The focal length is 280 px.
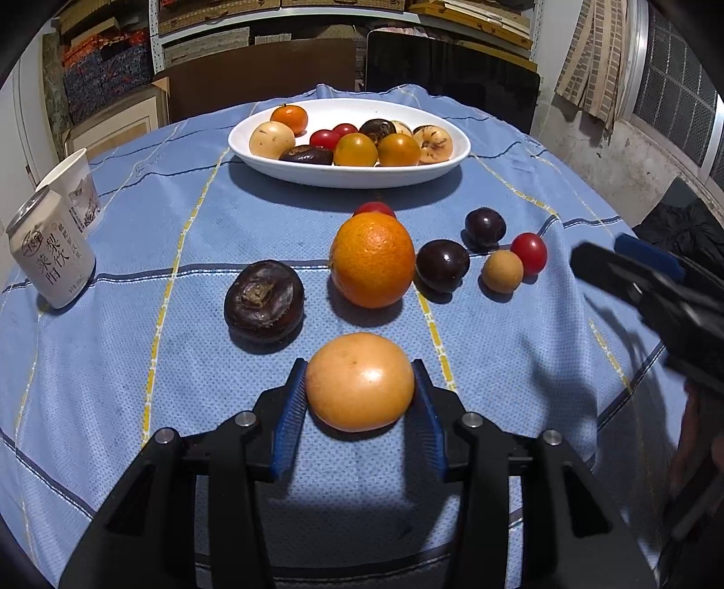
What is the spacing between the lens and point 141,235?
18.1cm

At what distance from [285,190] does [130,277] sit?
0.480 ft

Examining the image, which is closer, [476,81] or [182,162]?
[182,162]

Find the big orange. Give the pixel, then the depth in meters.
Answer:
(371, 259), 0.120 meters

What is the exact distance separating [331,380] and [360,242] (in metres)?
0.060

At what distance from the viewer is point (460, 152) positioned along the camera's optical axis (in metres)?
0.230

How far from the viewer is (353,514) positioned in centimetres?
8.9

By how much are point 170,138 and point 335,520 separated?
0.540 metres

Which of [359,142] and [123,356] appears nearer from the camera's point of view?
[123,356]

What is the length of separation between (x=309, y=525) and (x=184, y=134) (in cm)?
52.9

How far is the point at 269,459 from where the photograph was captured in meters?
0.061

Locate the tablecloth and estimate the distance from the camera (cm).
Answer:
[135, 362], 11.9 cm

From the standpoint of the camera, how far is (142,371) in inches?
4.58

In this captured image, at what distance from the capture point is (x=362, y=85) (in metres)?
0.974

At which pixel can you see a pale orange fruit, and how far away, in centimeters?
(359, 382), 9.5 centimeters

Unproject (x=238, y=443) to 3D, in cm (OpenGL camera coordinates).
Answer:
(-3.2, -3.9, -6.3)

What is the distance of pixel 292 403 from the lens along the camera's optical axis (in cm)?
8.9

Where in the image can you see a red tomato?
(375, 209)

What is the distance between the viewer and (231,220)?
0.629ft

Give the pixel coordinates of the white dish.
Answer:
[348,174]

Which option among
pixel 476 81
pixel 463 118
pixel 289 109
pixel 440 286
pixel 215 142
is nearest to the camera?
pixel 440 286

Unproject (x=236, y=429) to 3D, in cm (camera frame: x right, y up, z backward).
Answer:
(-3.5, -3.8, -7.0)
